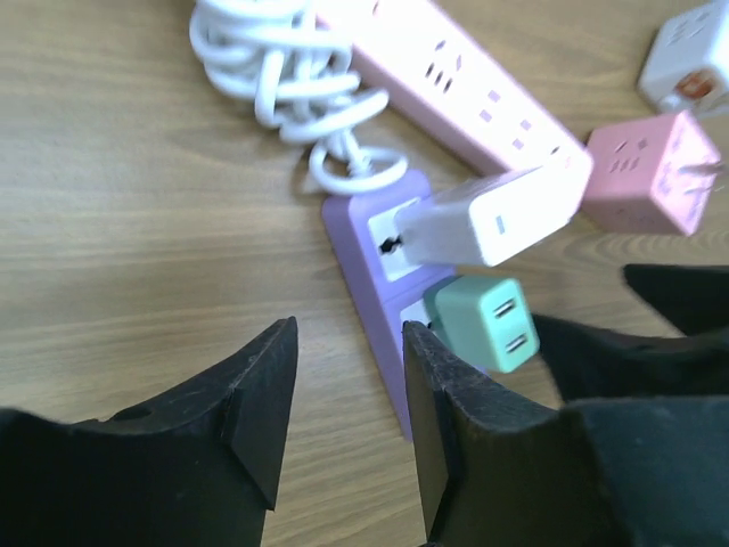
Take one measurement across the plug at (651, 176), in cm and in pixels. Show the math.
Physical size: about 7.5 cm
Edge pixels: (648, 232), (655, 116)
Size in the image = sqrt((655 - 648)^2 + (232 - 116)^2) = 116 px
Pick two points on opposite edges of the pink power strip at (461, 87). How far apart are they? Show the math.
Physical size: about 5.1 cm
Edge pixels: (425, 128), (490, 56)
Size in the image = sqrt((490 - 425)^2 + (128 - 56)^2) = 97 px
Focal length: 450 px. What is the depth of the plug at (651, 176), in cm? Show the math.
Distance = focal length * physical size / size in the image = 450 * 7.5 / 116 = 29.1 cm
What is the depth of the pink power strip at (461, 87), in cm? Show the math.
Distance = focal length * physical size / size in the image = 450 * 5.1 / 97 = 23.7 cm
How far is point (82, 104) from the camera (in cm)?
18.6
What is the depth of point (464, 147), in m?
0.253
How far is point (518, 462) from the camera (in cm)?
4.7
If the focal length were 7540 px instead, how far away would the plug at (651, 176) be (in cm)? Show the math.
Distance = focal length * physical size / size in the image = 7540 * 7.5 / 116 = 487.5 cm
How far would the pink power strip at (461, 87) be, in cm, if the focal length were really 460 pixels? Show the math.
Distance = focal length * physical size / size in the image = 460 * 5.1 / 97 = 24.2 cm
